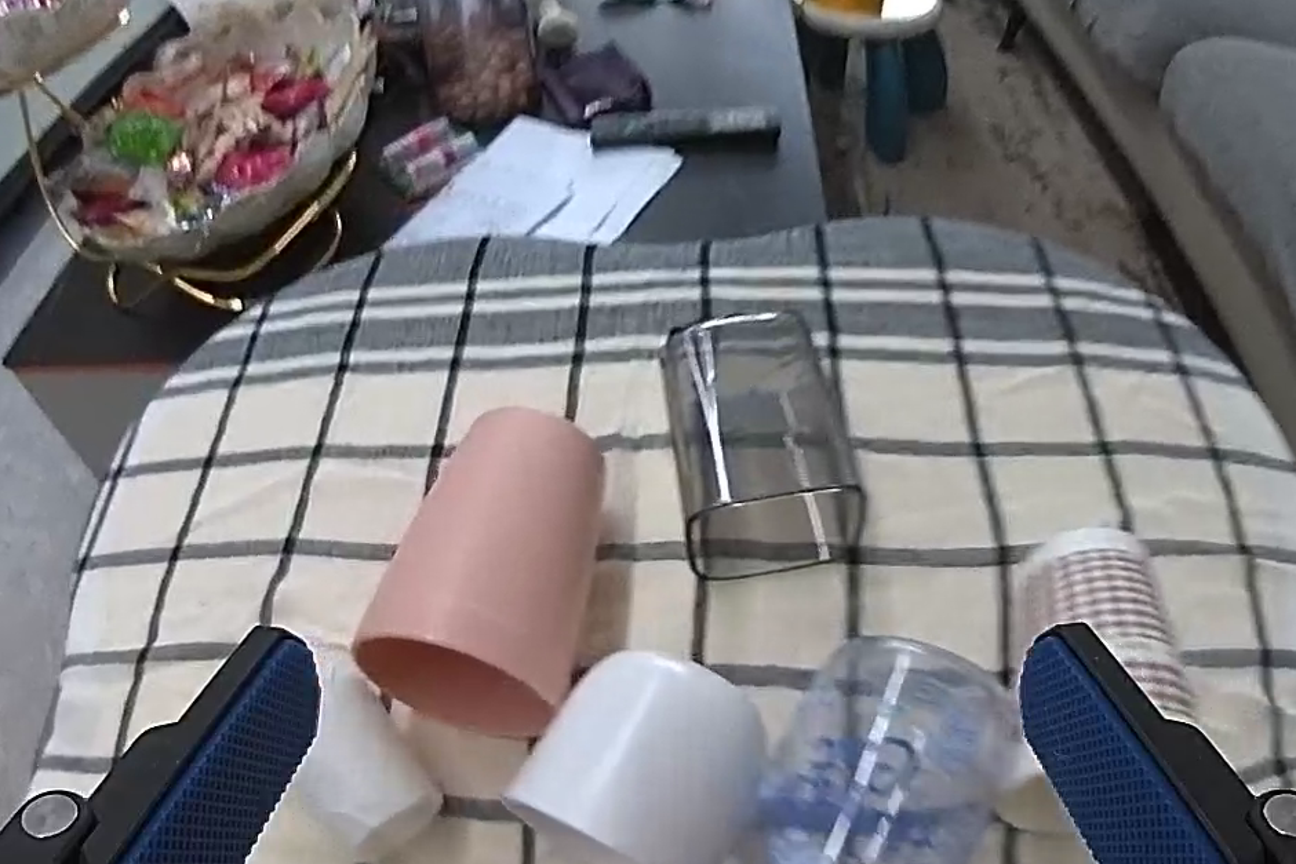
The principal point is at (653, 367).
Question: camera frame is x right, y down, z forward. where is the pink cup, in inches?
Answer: (-2.3, 2.9, 9.6)

